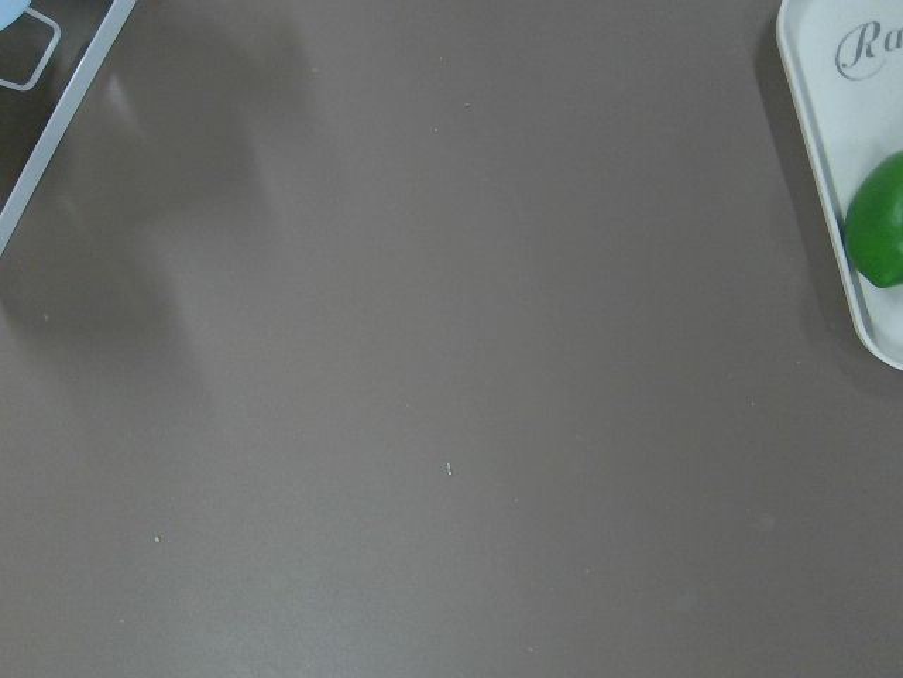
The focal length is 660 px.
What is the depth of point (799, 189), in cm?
35.2
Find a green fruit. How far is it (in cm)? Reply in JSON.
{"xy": [881, 218], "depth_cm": 31.5}
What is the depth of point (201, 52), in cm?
38.3
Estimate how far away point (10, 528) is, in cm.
41.4
